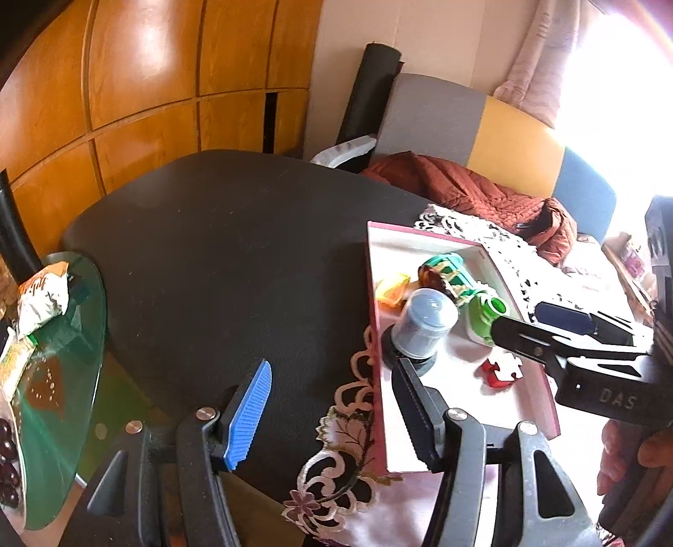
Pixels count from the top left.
Prompt: Depth estimate for the surface at (359, 303), please. Measure in inches. A rough figure will do.
Response: The surface at (359, 303) sits about 11 inches away.

Prompt: Find the real distance, not the image one, between the surface at (262, 500) and the surface at (293, 346). Measure in inches. A rough figure will do.
Response: roughly 5 inches

Prompt: Depth of the surface at (262, 500) from the viewer? Measure in inches. A rough figure will do.
Response: 6 inches or so.

Prompt: Depth of the surface at (323, 508) from the viewer? Measure in inches. A rough figure will do.
Response: Roughly 6 inches from the viewpoint.

Prompt: Can you estimate how far the surface at (359, 303) is from the surface at (395, 460)? Measure in inches. A rough figure will do.
Response: They're about 6 inches apart.

Prompt: Of the surface at (293, 346) and the surface at (376, 126), is the latter farther from the camera?
Response: Yes

Prompt: Has the surface at (395, 460) got more than 4 inches of space between it and the camera?
Response: Yes

Prompt: depth of the surface at (150, 369)
Measure in inches. A rough figure will do.
Response: I'd estimate 8 inches.

